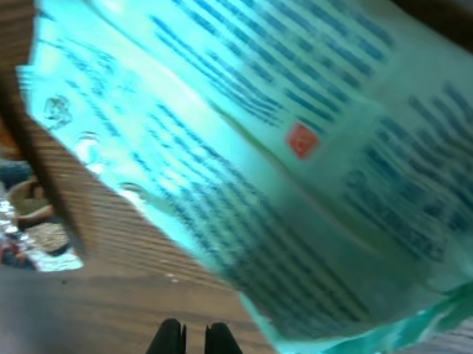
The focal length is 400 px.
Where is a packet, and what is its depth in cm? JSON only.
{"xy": [372, 178], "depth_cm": 6.5}
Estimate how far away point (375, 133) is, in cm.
6.2
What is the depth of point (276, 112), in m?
0.070
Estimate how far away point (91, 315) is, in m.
0.231
